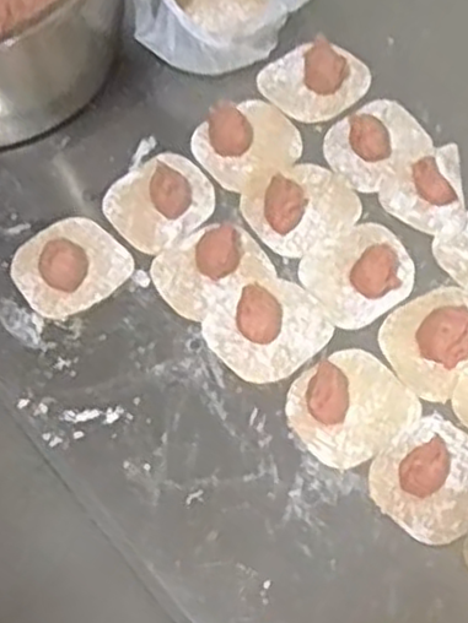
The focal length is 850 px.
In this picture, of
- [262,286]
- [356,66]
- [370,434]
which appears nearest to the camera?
[370,434]

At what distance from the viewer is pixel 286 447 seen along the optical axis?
21.69 inches

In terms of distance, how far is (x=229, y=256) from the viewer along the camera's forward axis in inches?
24.81

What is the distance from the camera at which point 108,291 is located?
25.13 inches

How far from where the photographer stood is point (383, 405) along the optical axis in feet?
1.824

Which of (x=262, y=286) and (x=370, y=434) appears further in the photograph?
(x=262, y=286)

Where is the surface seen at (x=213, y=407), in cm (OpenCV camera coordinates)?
(-1.4, 6.5, 57.5)

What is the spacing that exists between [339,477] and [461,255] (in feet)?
0.628

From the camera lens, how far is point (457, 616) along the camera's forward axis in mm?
470

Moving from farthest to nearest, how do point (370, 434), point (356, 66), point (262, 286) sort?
point (356, 66) → point (262, 286) → point (370, 434)

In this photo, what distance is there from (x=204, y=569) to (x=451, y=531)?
0.156 m

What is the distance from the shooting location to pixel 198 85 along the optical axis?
0.716 metres

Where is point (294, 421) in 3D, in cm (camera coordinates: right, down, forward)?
(4.0, 7.3, 56.1)

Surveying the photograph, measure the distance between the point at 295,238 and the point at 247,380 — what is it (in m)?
0.121

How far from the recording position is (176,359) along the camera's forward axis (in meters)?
0.600

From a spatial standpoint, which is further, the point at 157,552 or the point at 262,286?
the point at 262,286

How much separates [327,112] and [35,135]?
0.756ft

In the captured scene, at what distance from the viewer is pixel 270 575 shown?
0.507 metres

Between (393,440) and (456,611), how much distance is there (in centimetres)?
12.0

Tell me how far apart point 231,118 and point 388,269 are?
0.598ft

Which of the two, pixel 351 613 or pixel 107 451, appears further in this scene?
pixel 107 451

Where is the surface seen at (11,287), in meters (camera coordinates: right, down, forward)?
(-0.159, -0.014, 0.654)

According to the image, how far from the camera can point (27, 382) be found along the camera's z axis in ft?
1.989
